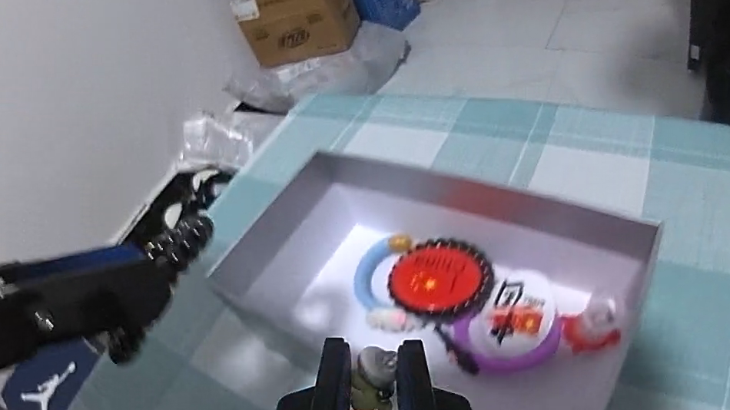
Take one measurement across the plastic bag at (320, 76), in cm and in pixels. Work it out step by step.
Real span: about 44.6 cm
Opposite edges: (250, 105), (407, 42)
Span in the image = sqrt((407 - 250)^2 + (105 - 42)^2) = 169 px
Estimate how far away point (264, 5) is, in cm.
104.5
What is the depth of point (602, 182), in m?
0.25
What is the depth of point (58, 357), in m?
0.75
